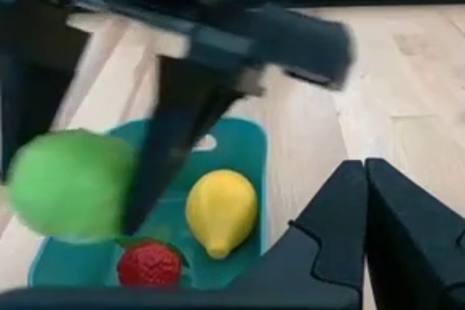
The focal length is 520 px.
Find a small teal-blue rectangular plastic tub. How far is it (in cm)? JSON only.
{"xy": [69, 266], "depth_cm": 27.7}
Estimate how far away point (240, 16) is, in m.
0.18
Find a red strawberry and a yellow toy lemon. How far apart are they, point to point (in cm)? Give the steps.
Red strawberry: at (151, 264), depth: about 27.7 cm
Yellow toy lemon: at (221, 208), depth: about 30.0 cm
Gap in the image plane: about 4.3 cm
Depth gap = 30.0 - 27.7 = 2.3 cm
Distance = sqrt(gap in the image plane^2 + depth gap^2) = sqrt(4.3^2 + 2.3^2) = 4.9 cm
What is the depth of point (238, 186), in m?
0.31
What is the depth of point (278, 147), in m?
0.43
